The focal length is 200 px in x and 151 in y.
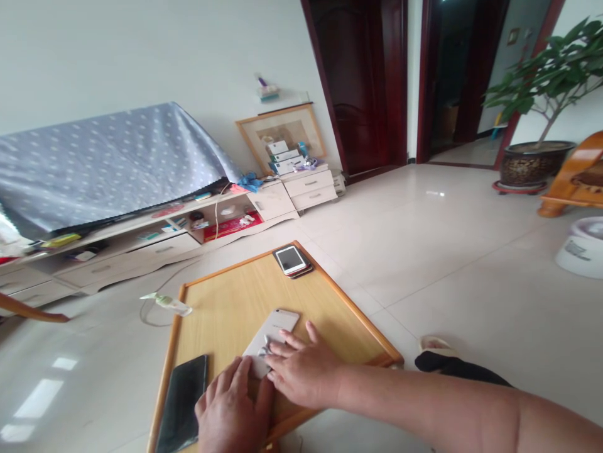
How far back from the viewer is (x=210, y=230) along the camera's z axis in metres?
2.023

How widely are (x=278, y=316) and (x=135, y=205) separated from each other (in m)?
1.907

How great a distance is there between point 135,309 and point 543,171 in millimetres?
2954

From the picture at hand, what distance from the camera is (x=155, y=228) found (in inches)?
70.94

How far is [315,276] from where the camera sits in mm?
558

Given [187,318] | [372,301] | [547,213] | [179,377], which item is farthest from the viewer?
[547,213]

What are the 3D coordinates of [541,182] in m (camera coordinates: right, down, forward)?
(1.719, -0.420, 1.293)

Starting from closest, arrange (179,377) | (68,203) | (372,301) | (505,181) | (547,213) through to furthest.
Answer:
(179,377) < (372,301) < (547,213) < (505,181) < (68,203)

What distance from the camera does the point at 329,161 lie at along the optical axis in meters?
2.120

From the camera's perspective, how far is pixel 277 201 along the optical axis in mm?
1806

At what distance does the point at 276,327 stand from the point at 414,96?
292.1cm

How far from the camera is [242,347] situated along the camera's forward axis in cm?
43.6

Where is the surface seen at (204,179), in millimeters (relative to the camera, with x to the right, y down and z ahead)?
(-755, -497, 1701)

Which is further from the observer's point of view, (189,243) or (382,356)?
(189,243)

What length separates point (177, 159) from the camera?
1.600 meters

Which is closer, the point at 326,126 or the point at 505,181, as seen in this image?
the point at 505,181

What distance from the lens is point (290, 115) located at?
1.874m

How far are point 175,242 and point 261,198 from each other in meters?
0.858

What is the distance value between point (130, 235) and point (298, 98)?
219.4 centimetres

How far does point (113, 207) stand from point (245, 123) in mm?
1414

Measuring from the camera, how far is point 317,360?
0.314m

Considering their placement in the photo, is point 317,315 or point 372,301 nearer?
point 317,315

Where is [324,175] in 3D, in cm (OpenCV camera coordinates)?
(21.6, -60.2, 180.2)
